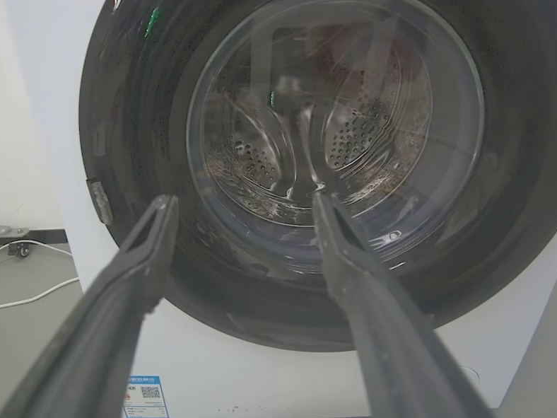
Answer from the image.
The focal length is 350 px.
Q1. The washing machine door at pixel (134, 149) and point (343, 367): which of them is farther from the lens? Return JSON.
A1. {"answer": "point (343, 367)"}

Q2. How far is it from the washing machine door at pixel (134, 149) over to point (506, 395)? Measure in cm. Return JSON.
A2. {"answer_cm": 74.2}

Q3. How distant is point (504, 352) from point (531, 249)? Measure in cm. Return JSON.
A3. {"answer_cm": 22.5}

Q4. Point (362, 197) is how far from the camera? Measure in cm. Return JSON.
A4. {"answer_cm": 45.1}

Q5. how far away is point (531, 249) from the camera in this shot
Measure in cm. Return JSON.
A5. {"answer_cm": 38.7}

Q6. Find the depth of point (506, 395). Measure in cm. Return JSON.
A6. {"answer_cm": 64.7}

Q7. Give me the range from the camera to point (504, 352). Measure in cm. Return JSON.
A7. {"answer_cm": 52.9}

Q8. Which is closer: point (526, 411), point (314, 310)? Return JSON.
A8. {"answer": "point (314, 310)"}

